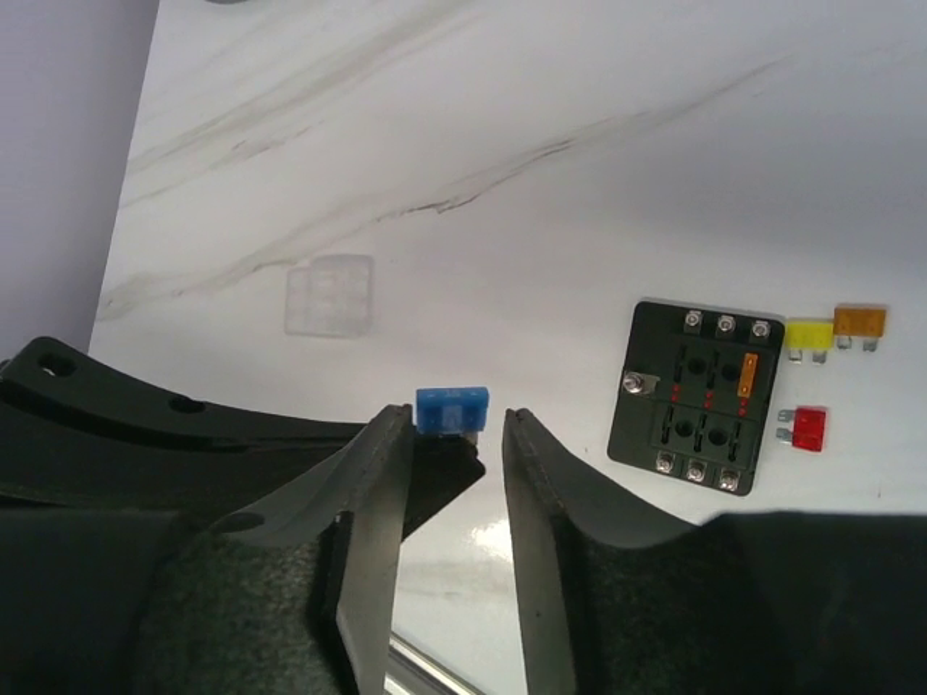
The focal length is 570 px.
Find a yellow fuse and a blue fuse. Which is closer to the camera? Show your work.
Yellow fuse: at (813, 336), depth ~ 25.6 cm
Blue fuse: at (445, 411), depth ~ 14.4 cm
Depths: 14.4 < 25.6
Closer: blue fuse
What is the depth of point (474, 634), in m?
0.345
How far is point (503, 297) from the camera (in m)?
0.340
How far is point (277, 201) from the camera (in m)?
0.448
